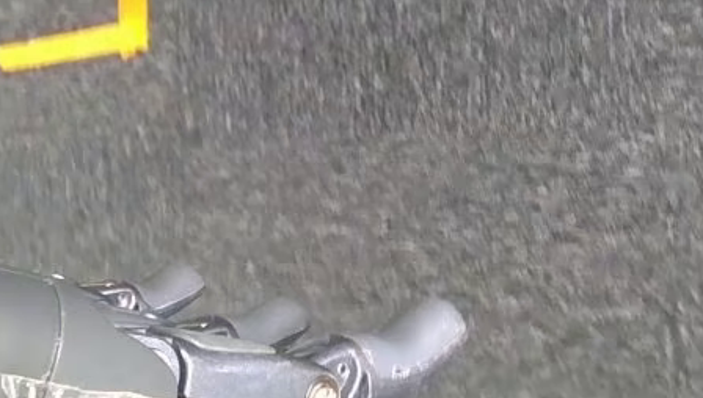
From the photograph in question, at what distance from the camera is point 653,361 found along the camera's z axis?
18.31 inches

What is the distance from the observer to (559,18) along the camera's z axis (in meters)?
0.453

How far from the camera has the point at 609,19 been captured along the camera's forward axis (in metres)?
0.442

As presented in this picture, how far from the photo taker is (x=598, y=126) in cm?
45.3

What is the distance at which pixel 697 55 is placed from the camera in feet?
1.408

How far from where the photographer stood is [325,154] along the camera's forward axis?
530 mm

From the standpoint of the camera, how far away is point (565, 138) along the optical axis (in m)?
0.461

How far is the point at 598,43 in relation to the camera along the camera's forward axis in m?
0.446
